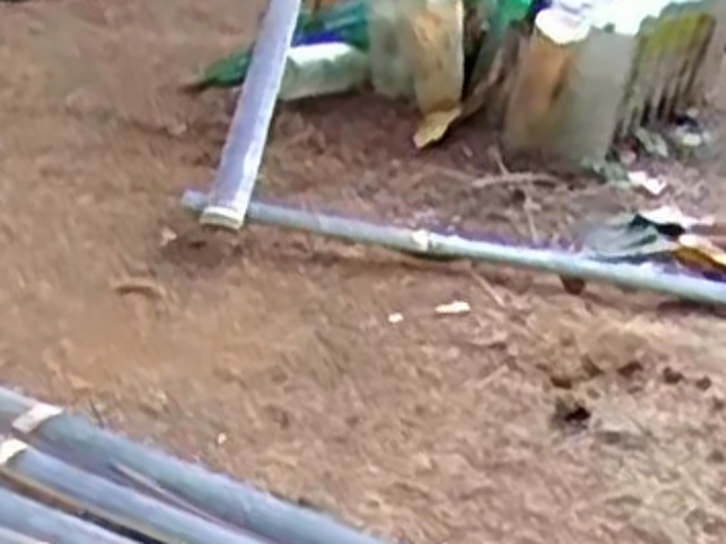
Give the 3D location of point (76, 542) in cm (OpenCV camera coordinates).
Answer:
(-16.2, 15.4, 77.0)

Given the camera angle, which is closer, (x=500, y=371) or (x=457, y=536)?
(x=457, y=536)

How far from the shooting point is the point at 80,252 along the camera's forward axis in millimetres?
1260

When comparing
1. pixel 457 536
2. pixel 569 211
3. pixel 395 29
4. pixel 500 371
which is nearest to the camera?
pixel 457 536

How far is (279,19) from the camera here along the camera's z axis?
1.63 m

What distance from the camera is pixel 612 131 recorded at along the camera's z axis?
1.68 meters

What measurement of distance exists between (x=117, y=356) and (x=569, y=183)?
0.72m

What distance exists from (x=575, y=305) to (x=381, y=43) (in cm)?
61.6

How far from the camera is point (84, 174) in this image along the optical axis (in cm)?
147.3

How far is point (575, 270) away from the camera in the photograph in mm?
1348

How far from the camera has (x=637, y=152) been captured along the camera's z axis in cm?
172.2

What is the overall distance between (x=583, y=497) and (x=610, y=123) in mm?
817

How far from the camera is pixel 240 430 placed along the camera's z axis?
37.93 inches

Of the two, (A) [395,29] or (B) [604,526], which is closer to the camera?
(B) [604,526]

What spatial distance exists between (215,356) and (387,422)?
0.16 m

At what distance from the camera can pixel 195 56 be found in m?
2.22

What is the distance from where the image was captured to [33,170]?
146.5 cm

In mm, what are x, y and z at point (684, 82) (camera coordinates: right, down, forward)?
(449, -265, 1935)

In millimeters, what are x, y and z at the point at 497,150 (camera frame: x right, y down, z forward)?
(158, -143, 1617)

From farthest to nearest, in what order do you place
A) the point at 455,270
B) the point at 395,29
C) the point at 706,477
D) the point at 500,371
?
the point at 395,29 > the point at 455,270 > the point at 500,371 > the point at 706,477

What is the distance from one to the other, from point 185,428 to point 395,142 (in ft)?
2.48

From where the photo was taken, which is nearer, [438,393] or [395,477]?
[395,477]

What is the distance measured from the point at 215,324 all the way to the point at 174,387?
0.439 ft
